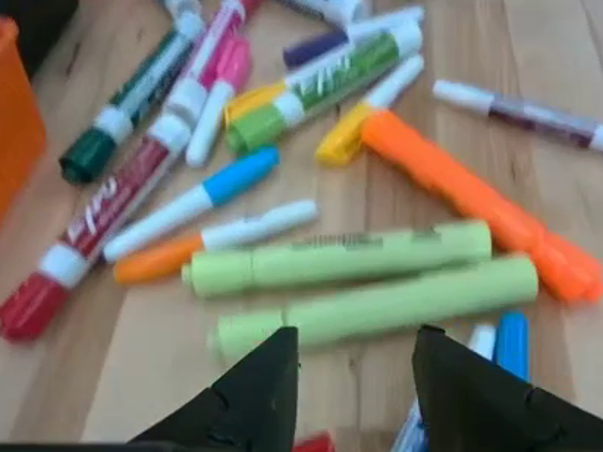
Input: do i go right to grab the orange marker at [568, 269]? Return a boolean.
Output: true
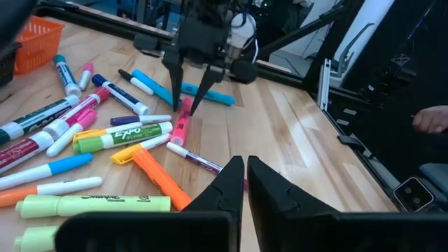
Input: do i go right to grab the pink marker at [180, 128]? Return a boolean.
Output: false
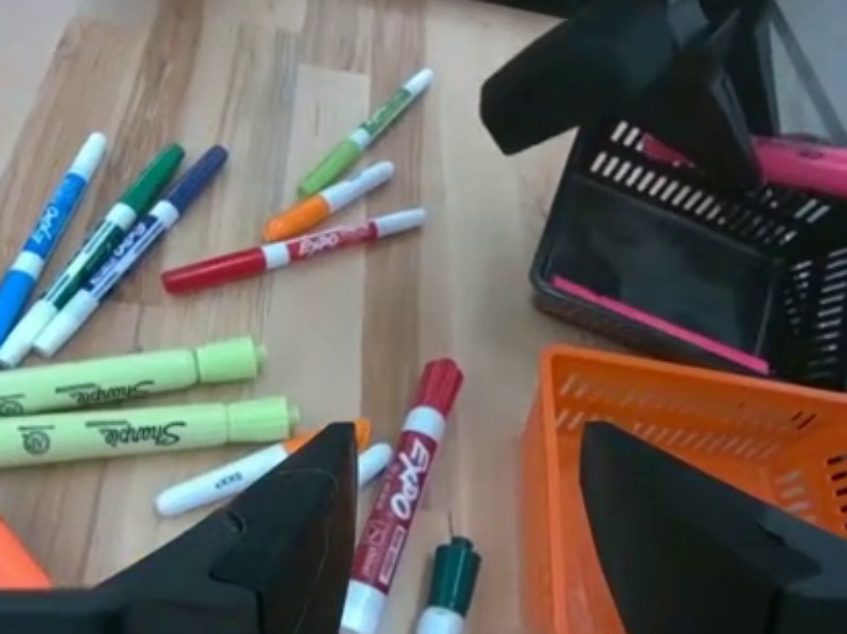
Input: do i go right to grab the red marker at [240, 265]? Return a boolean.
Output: false
